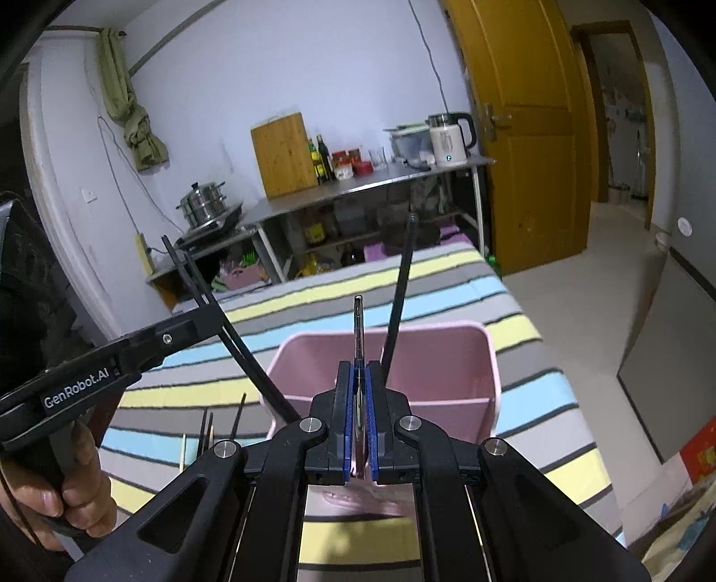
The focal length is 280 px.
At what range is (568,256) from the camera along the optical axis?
1.44 meters

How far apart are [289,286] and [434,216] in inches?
43.93

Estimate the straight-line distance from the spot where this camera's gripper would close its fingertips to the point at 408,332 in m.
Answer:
0.07

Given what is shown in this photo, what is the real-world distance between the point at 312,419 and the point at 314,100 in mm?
1606

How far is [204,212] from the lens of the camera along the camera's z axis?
1204 mm

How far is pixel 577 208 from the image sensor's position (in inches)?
49.05

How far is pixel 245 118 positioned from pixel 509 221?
1576mm

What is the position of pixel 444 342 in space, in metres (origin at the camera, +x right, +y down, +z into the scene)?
(0.060, 0.029, 0.179)

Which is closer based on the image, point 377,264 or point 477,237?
point 377,264

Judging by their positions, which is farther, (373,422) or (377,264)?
(377,264)

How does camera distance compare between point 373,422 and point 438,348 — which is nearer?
point 373,422

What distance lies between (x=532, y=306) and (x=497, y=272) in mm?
269

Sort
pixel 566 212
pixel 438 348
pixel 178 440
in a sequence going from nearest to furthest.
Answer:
pixel 438 348
pixel 178 440
pixel 566 212

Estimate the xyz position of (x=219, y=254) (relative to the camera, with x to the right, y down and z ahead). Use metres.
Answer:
(-0.729, -0.242, 1.336)

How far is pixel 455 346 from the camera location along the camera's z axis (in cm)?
17.8

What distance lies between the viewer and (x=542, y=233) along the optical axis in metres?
1.33

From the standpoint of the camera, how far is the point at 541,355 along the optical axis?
26.5cm

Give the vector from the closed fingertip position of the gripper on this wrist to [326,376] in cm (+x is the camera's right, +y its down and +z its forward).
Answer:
(-2.6, 2.8, 9.7)

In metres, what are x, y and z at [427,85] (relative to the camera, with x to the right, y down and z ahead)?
(0.401, -1.203, 1.163)

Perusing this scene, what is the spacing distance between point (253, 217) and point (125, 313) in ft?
2.73

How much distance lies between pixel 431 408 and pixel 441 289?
30.4 cm

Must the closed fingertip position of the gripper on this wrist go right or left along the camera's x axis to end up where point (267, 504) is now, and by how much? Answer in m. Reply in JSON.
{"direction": "left", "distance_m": 0.022}

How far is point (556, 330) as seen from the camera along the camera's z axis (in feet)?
3.50

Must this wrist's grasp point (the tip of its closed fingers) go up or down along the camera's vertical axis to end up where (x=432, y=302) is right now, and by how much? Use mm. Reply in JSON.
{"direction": "up", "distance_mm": 33}

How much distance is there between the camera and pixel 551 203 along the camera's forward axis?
4.016 feet

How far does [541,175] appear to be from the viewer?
113.3cm

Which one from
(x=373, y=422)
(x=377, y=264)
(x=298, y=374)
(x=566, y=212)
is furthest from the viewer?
(x=566, y=212)
